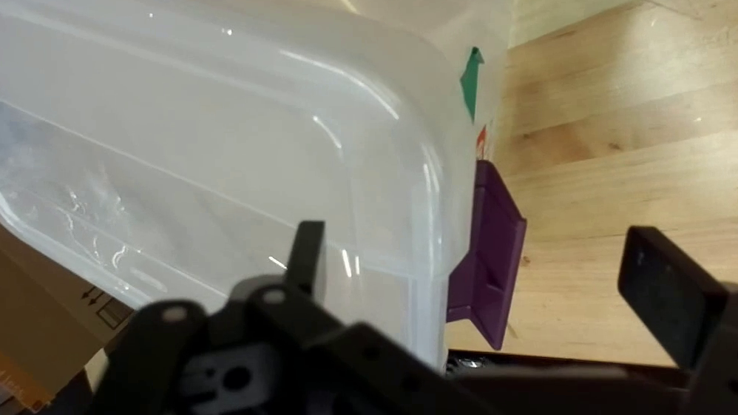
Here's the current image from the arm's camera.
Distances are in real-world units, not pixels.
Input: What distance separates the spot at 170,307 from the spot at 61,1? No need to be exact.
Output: About 0.15 m
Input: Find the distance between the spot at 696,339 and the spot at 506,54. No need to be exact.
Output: About 0.20 m
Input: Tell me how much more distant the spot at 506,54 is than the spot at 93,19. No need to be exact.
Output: About 0.10 m
